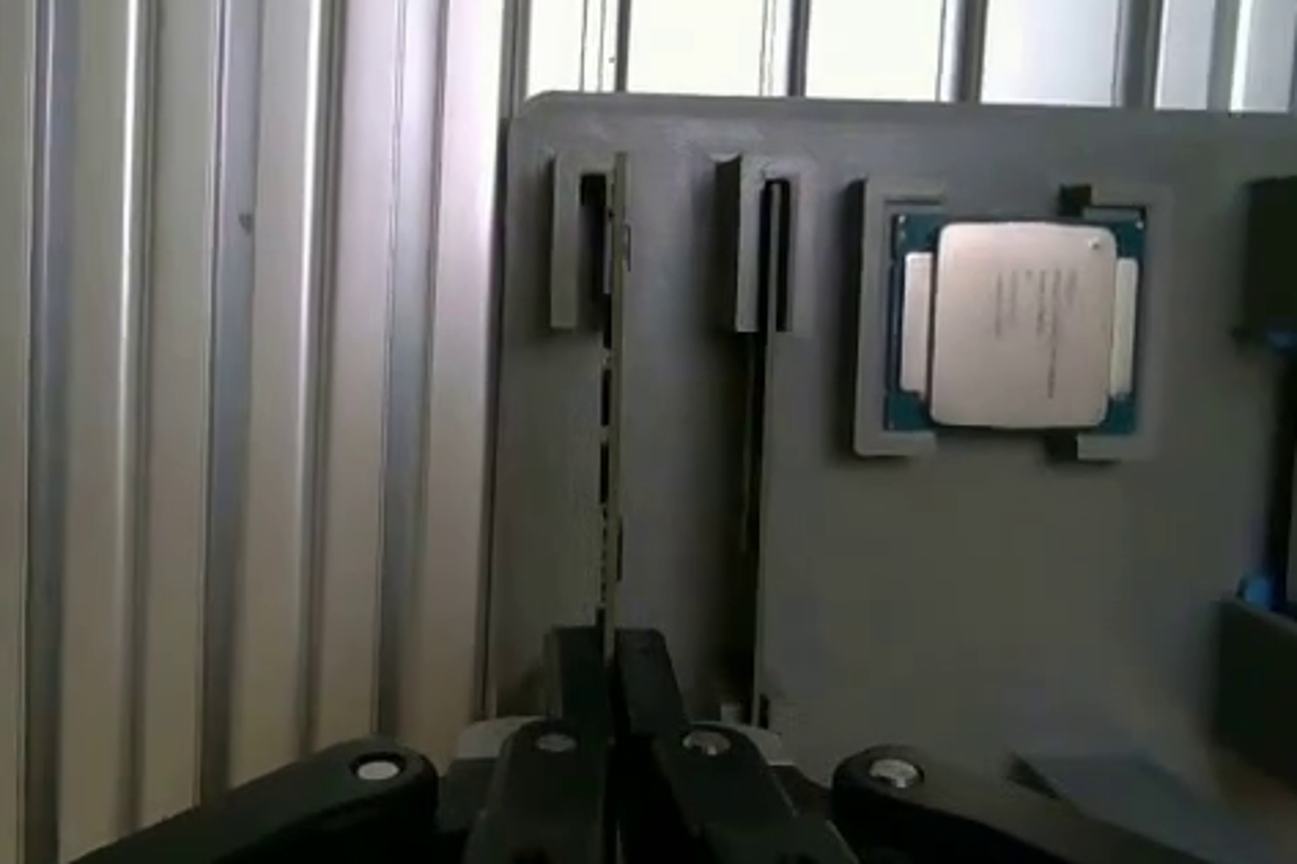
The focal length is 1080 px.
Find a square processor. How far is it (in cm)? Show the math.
Location: (1015, 311)
Edges: (892, 320), (1133, 326)
Apparent size = √((1133 - 892)² + (326 - 320)²) = 241 px
Real size ≈ 5.1 cm
Distance from the camera = focal length · real size / apparent size = 1080 · 5.1 / 241 = 22.9 cm
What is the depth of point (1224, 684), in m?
0.237
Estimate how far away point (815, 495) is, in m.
0.235
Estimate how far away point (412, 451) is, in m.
0.243
